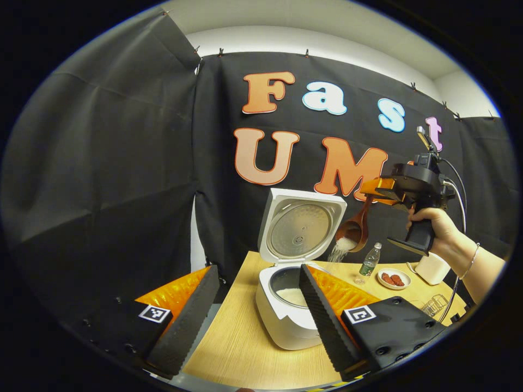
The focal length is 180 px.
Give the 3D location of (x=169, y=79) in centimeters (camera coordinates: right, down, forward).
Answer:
(-42.2, -61.7, 54.5)

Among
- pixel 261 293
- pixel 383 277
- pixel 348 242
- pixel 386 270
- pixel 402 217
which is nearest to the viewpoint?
pixel 348 242

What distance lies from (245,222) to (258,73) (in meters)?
0.968

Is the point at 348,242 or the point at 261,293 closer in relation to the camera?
the point at 348,242

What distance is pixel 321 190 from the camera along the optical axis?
31.26 inches

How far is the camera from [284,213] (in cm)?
42.0

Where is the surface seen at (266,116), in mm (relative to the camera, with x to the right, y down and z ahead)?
(30, -447, 782)

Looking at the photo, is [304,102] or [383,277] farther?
[304,102]

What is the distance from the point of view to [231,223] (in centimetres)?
98.7

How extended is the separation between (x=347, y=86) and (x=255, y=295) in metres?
1.165

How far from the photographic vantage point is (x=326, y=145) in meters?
0.747

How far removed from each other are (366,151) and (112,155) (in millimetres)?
1028

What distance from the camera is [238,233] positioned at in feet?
3.224

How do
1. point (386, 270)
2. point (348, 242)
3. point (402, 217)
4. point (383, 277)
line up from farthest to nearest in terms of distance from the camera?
point (402, 217) → point (386, 270) → point (383, 277) → point (348, 242)

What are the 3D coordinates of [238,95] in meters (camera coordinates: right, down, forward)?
(-0.121, -0.619, 0.786)

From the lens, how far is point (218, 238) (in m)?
1.022

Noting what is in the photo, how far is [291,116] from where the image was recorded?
76.1 cm

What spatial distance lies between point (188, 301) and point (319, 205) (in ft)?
1.336

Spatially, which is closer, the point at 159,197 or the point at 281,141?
the point at 159,197

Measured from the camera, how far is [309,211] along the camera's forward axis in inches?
17.32

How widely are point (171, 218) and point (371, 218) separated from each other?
3.253 feet

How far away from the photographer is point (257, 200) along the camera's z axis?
891mm

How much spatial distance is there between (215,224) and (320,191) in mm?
629
